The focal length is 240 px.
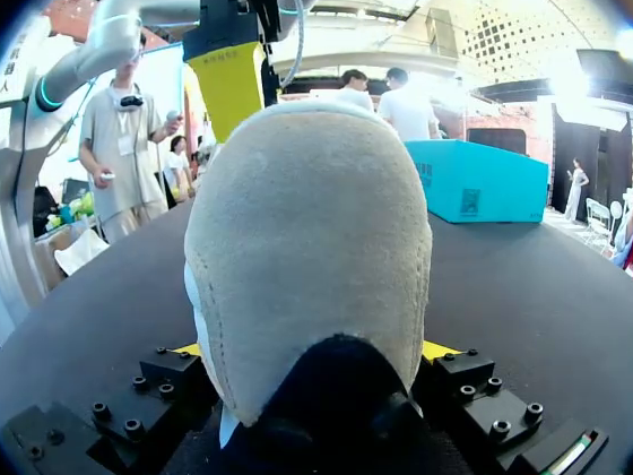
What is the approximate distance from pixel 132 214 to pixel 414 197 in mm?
1186

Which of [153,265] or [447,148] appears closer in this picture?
[153,265]

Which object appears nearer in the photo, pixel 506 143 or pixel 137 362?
pixel 137 362

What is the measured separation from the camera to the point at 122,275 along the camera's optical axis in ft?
0.758

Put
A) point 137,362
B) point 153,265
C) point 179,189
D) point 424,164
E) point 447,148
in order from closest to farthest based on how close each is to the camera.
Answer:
point 137,362 → point 153,265 → point 447,148 → point 424,164 → point 179,189

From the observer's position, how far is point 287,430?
0.047 m

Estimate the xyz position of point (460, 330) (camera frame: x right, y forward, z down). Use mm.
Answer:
(100, 133, 63)

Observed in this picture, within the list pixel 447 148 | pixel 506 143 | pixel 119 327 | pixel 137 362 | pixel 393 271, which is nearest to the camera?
pixel 393 271

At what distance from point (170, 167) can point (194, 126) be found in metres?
1.629

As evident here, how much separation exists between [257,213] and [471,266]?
246 millimetres

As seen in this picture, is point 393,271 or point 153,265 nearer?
point 393,271

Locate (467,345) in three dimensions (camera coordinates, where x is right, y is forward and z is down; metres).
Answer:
(0.098, 0.120, 0.068)

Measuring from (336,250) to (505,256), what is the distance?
29.4 centimetres

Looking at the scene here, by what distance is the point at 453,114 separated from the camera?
463.4 centimetres

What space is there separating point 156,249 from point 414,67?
645.9cm

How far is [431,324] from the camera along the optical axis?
0.145m

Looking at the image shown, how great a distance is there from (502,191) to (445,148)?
0.139 m

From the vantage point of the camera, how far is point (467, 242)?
27.7cm

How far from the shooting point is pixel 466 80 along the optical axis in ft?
13.724

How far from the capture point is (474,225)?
1.120ft

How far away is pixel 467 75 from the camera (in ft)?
13.473

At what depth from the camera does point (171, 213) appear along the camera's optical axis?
1.820 feet

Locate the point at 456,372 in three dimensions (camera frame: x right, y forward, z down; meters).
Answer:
(0.045, 0.057, 0.042)
